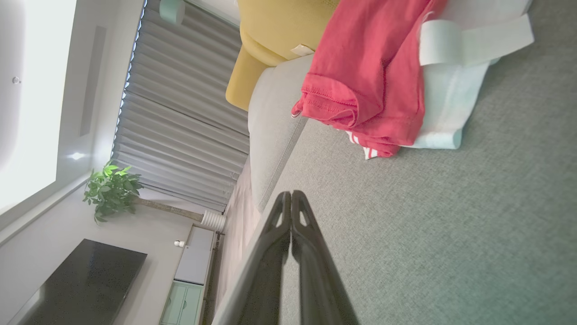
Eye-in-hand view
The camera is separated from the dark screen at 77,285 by 2.08 metres.
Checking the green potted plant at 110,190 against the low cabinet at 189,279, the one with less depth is the low cabinet.
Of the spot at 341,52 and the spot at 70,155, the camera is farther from the spot at 70,155.
